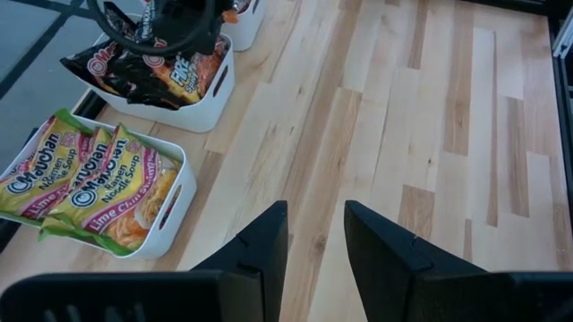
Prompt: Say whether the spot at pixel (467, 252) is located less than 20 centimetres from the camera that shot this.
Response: No

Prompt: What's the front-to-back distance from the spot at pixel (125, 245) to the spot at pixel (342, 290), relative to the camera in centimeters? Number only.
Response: 5.2

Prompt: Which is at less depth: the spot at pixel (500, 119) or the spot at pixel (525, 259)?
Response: spot at pixel (525, 259)

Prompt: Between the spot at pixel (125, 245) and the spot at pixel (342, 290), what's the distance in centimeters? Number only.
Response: 25.8

